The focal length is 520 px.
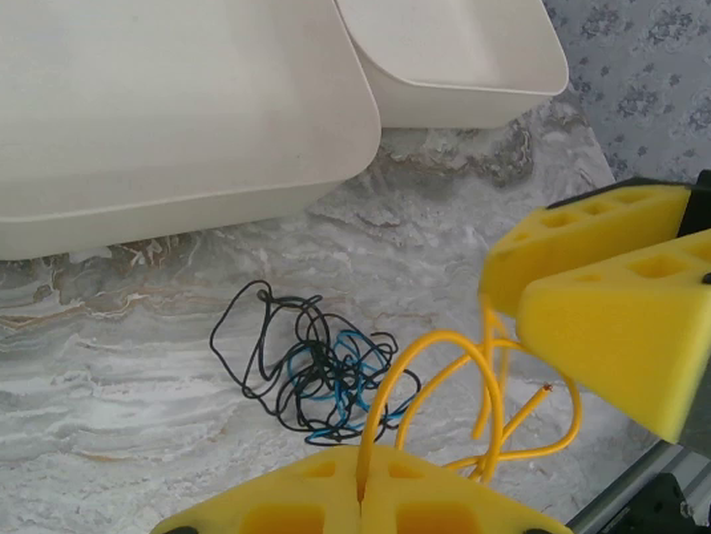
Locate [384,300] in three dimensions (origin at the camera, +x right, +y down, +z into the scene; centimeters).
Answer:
(2.1, 2.5, 38.4)

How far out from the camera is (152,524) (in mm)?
259

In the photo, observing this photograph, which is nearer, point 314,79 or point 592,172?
point 314,79

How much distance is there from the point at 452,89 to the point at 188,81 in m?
0.186

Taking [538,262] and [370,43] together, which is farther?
[370,43]

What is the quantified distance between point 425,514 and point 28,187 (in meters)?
0.288

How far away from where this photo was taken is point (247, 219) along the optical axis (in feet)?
1.061

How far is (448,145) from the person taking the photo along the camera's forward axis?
0.480 m

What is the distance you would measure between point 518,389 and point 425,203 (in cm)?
17.3

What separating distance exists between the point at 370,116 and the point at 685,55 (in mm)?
489

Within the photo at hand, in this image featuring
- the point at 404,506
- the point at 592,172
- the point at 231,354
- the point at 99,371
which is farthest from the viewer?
the point at 592,172

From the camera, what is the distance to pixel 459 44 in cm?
53.9

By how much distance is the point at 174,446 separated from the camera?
277 mm

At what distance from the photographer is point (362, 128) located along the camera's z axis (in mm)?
335

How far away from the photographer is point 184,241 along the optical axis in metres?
0.318

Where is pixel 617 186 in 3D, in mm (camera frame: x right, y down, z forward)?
(82, -25, 163)

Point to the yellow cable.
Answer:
(452, 338)

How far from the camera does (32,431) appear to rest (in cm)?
24.6
